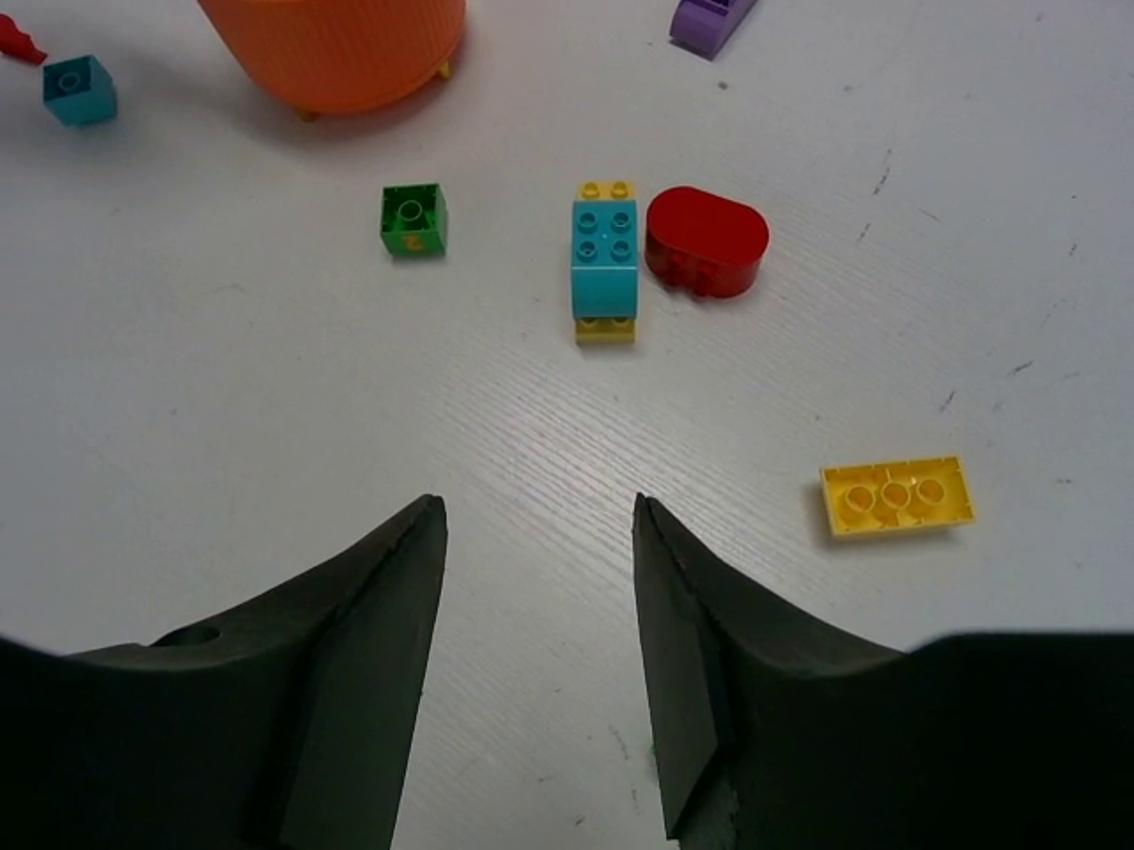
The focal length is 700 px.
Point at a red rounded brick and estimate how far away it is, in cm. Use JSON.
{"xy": [707, 241], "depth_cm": 34.9}
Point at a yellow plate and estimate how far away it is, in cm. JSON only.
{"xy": [897, 494], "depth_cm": 32.1}
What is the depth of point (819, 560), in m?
0.326
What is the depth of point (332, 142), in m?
0.424
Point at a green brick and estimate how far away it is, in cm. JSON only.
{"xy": [413, 220], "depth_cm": 37.6}
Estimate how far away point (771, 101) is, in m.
0.413
